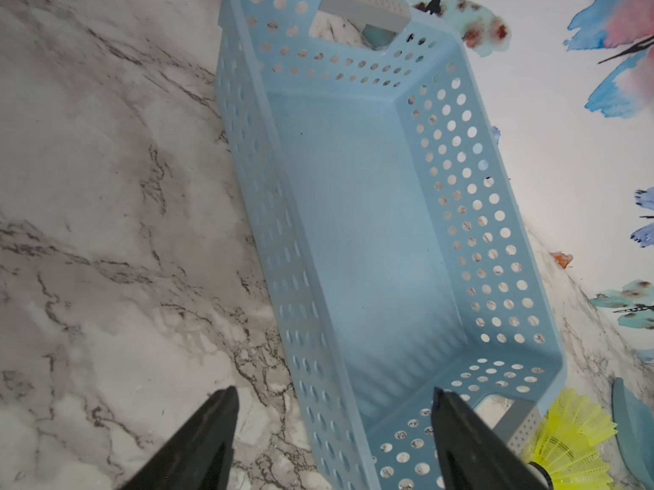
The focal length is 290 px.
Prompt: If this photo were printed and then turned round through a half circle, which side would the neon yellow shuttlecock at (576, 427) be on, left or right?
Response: left

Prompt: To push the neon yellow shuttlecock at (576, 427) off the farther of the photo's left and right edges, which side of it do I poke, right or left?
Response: right

